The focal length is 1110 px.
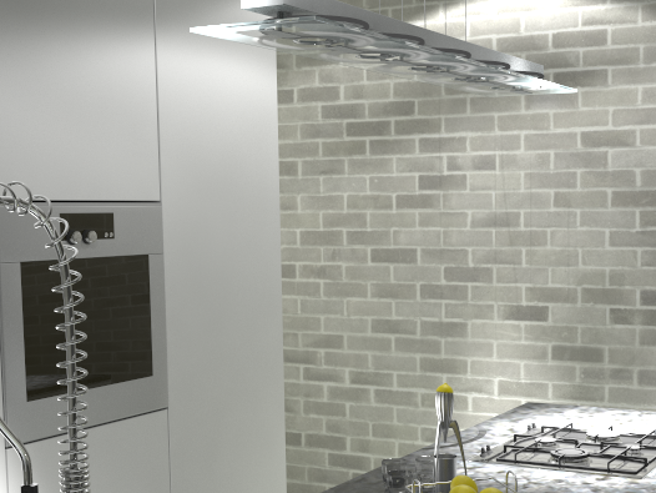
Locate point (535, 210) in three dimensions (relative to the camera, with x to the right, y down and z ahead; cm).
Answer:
(94, -17, 499)

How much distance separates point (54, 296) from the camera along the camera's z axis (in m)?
3.38

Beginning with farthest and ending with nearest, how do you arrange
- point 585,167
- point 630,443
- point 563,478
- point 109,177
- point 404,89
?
1. point 404,89
2. point 585,167
3. point 109,177
4. point 630,443
5. point 563,478

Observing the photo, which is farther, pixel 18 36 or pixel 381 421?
pixel 381 421

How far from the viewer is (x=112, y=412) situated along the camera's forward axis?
11.8 feet

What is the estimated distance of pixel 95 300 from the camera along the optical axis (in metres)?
3.53

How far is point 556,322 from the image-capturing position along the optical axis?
4.95m

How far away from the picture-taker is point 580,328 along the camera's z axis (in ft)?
16.1

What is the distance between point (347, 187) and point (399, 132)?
0.39 m

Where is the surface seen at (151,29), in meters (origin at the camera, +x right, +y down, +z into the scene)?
(-0.57, -0.71, 3.77)

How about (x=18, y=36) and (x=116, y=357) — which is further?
(x=116, y=357)

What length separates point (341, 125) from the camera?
552cm

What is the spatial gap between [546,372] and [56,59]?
8.67 feet

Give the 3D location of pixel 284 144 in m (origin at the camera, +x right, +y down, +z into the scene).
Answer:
(-0.21, -0.51, 5.70)

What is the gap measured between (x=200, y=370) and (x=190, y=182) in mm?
659

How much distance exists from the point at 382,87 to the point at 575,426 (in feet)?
7.78

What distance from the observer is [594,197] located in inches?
191

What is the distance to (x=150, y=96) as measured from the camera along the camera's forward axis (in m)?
3.76

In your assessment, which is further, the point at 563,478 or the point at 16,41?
the point at 16,41

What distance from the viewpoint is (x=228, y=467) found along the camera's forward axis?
4.11m

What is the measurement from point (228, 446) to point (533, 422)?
1245mm

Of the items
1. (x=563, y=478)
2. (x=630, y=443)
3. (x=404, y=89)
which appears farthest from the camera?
(x=404, y=89)

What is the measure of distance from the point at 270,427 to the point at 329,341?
1.31 meters
